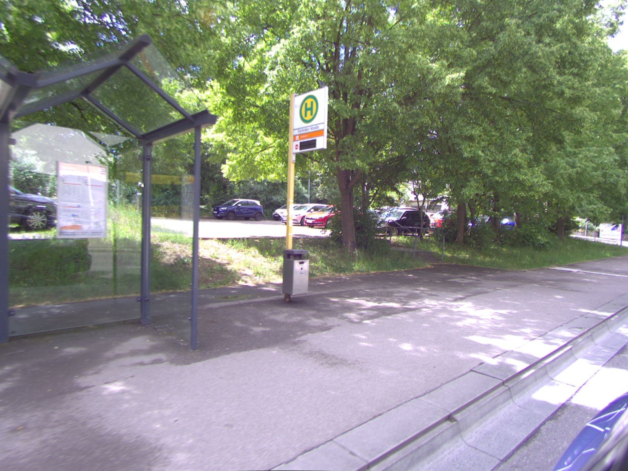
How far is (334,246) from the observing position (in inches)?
538

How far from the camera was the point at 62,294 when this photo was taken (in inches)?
238

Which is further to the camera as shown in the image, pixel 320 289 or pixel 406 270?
pixel 406 270

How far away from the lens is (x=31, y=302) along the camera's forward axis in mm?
5658

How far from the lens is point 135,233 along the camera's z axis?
10629 mm

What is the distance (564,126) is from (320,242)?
25.7ft

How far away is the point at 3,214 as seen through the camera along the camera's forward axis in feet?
12.4

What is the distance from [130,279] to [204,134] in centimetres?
450

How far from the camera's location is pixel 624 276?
13445 mm

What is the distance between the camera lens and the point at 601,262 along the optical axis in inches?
720

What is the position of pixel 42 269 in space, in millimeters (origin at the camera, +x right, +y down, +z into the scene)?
(-5272, 644, 7209)

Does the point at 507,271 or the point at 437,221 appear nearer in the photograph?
the point at 507,271

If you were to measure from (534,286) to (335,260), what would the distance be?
203 inches

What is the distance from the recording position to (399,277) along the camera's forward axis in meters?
10.2

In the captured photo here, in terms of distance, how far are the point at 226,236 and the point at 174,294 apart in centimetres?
731

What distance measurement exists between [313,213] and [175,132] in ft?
64.8

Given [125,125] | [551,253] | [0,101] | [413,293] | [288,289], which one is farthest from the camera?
[551,253]

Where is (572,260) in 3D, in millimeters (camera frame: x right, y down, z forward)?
(11295, 1069, 18000)

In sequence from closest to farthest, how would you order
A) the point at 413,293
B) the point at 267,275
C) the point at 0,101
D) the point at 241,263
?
1. the point at 0,101
2. the point at 413,293
3. the point at 267,275
4. the point at 241,263

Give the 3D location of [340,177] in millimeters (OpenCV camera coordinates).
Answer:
(878, -1895, 13240)

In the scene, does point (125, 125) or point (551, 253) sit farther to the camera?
point (551, 253)

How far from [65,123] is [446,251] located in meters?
14.8

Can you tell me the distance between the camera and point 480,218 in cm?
2038
